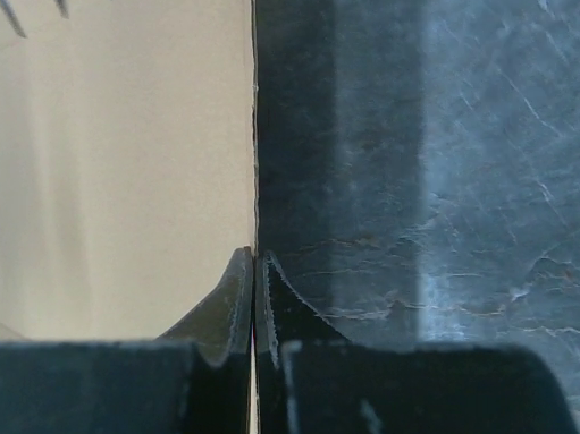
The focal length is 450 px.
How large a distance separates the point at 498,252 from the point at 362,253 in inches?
2.06

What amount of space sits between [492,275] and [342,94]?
9.1 centimetres

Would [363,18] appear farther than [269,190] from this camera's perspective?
No

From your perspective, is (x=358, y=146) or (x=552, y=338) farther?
(x=358, y=146)

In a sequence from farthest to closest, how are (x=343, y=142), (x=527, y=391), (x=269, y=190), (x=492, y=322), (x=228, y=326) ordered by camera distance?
1. (x=269, y=190)
2. (x=343, y=142)
3. (x=492, y=322)
4. (x=228, y=326)
5. (x=527, y=391)

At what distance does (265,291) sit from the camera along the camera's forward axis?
10.6 cm

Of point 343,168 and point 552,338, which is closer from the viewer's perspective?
point 552,338

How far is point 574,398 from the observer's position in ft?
0.508

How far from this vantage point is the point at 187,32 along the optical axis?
223 millimetres

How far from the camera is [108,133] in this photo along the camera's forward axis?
10.78 inches

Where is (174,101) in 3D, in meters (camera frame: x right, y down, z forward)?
(-0.063, -0.063, 0.235)

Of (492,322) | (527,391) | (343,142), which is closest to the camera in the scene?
(527,391)

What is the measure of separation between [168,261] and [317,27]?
15.1cm

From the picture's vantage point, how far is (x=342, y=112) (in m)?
0.187

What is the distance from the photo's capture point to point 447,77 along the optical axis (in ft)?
0.532

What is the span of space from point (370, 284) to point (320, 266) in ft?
0.080

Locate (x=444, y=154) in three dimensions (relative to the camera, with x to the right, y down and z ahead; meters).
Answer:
(0.057, -0.023, 0.167)

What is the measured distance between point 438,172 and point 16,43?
33.5cm

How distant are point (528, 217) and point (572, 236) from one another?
0.014 meters

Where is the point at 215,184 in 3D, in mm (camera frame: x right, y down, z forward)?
(-39, -17, 227)

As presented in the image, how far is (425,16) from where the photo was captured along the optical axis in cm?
16.3

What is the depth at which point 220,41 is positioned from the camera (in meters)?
0.213

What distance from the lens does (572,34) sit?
0.140 meters
